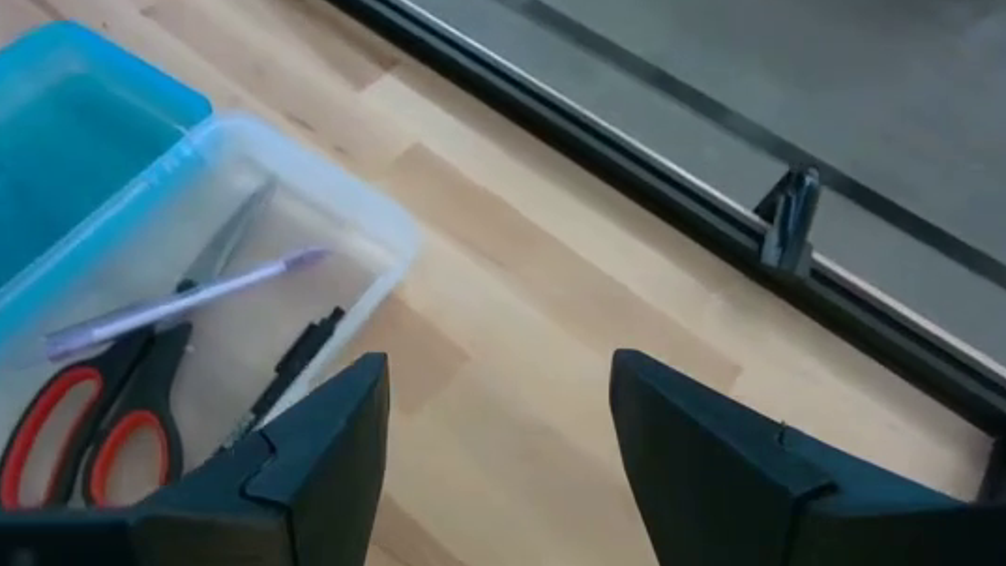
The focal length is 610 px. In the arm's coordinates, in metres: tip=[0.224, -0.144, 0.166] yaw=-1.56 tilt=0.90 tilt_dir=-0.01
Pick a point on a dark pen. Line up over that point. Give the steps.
Dark pen: at (295, 353)
Where the gripper would land: (470, 541)
Error right in the image ≈ -0.082 m
Error up in the image ≈ 0.080 m
Image right, in the arm's axes = (cos(yaw), sin(yaw)) = (cos(-1.56), sin(-1.56)) = (0.011, -1.000)
Image up, in the arm's axes = (-sin(yaw), cos(yaw)) = (1.000, 0.011)
Move = error right × image right + error up × image up = -0.082 × (0.011, -1.000) + 0.080 × (1.000, 0.011) = (0.079, 0.083) m
New position = tip + move = (0.224, -0.144) + (0.079, 0.083) = (0.303, -0.061) m
Distance to move = √(0.079² + 0.083²) = 0.115 m
Lined up to begin with (within 0.02 m)? 0.115 ≥ 0.02, so no
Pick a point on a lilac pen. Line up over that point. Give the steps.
Lilac pen: at (190, 298)
Where the gripper would land: (470, 541)
Error right in the image ≈ -0.133 m
Error up in the image ≈ 0.102 m
Image right, in the arm's axes = (cos(yaw), sin(yaw)) = (cos(-1.56), sin(-1.56)) = (0.011, -1.000)
Image up, in the arm's axes = (-sin(yaw), cos(yaw)) = (1.000, 0.011)
Move = error right × image right + error up × image up = -0.133 × (0.011, -1.000) + 0.102 × (1.000, 0.011) = (0.101, 0.134) m
New position = tip + move = (0.224, -0.144) + (0.101, 0.134) = (0.325, -0.010) m
Distance to move = √(0.101² + 0.134²) = 0.168 m
Lined up to begin with (within 0.02 m)? 0.168 ≥ 0.02, so no
